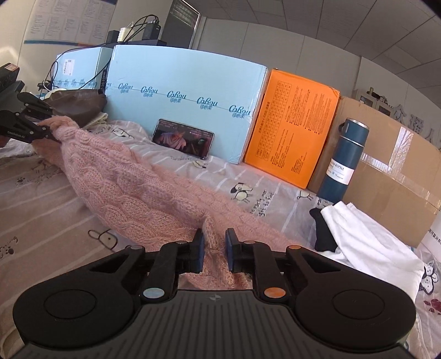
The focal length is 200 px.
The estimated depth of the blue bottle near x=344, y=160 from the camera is 39 centimetres.
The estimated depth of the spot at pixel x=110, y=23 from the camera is 184 centimetres.
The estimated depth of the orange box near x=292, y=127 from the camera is 50 centimetres.
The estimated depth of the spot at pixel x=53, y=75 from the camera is 68 centimetres.
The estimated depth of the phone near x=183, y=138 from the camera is 53 centimetres.
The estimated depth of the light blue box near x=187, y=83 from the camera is 50 centimetres.
